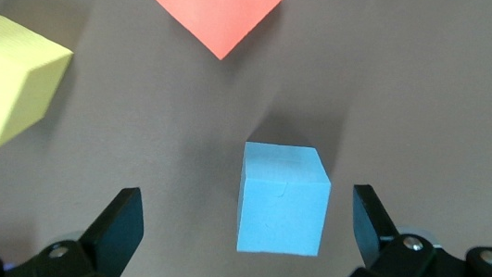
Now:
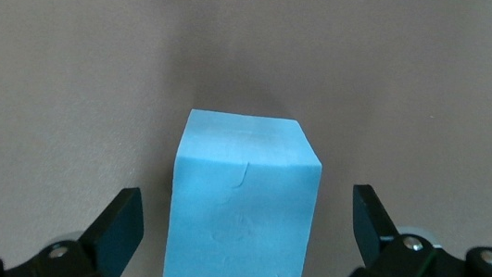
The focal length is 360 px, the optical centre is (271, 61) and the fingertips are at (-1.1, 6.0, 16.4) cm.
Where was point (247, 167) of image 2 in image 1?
[286, 184]
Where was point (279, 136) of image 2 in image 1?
[304, 162]
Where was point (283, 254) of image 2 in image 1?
[308, 236]
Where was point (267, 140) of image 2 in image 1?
[297, 165]
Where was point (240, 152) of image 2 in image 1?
[281, 174]
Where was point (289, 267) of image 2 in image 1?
[311, 244]
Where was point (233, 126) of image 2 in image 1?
[274, 155]
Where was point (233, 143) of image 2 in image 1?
[276, 168]
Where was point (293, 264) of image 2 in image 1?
[313, 242]
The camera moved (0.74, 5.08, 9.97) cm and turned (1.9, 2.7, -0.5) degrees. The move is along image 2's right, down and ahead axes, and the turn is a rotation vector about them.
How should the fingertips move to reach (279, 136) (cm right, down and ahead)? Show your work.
Match in image 1: (304, 162)
Lens distortion: small
Corrected for the turn = (304, 162) rotated by (-1.9, -2.7, 0.5) degrees = (286, 175)
Disparity in y = 175 - 136 = 39 px
Pixels from centre = 175 - 61 = 114 px
Depth = (focal length * move down - pixels from centre * move ahead) / disparity = (360 * 5.08 - 114 * 9.97) / 39 = (1828.8 - 1136.58) / 39 = 692.22 / 39 = 17.7 cm
Right of the camera = (x - centre x) * depth / focal length = (279 - 271) * 17.7 / 360 = 0.4 cm
Down from the camera = (y - centre y) * depth / focal length = (136 - 61) * 17.7 / 360 = 3.7 cm
Offset = (right, down, depth) - fingertips = (0.4, 3.7, 17.7) - (-1.1, 6.0, 16.4) = (1.5, -2.3, 1.3) cm
Between the fingers? no
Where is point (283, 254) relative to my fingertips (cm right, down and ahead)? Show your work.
Match in image 1: (308, 236)
Lens distortion: small
Corrected for the turn = (308, 236) rotated by (-1.9, -2.7, 0.5) degrees = (290, 251)
Disparity in x = 290 - 283 = 7 px, too small to triangulate
Depth ~ 14.6 cm
Right of the camera = (x - centre x) * depth / focal length = (283 - 271) * 14.6 / 360 = 0.5 cm
Down from the camera = (y - centre y) * depth / focal length = (254 - 61) * 14.6 / 360 = 7.8 cm
Offset = (right, down, depth) - fingertips = (0.5, 7.8, 14.6) - (-1.1, 6.0, 16.4) = (1.6, 1.8, -1.8) cm
Between the fingers? maybe
